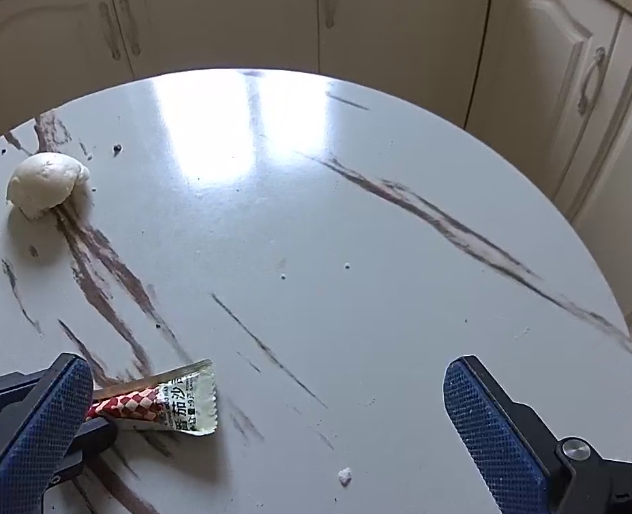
**How far does the spot at column 286, row 336 lie from the point of view of this shot? No need to be exact. Reply in plain English.**
It's about 0.18 m away.

**So how far away from us is the spot at column 10, row 76 in this picture? No need to be exact. Reply in plain English.**
Its depth is about 0.65 m.

**Between the spot at column 10, row 76 and the spot at column 401, row 325, how far is it? No need to be exact. Reply in plain English.**
About 0.91 m, straight-line.

**need distance the spot at column 120, row 339 to the spot at column 437, row 287
No need to be exact. Reply in plain English.**
approx 0.15 m

**Could you check if the spot at column 401, row 325 is closer to the camera than 0.081 m?**
No.

**At what distance from the camera does the spot at column 425, row 275 appear? No need to be exact. Reply in plain English.**
About 0.20 m from the camera.

**Compute the depth of the spot at column 498, row 24 in camera coordinates. No need to be exact. Reply in plain English.**
Its depth is about 0.77 m.

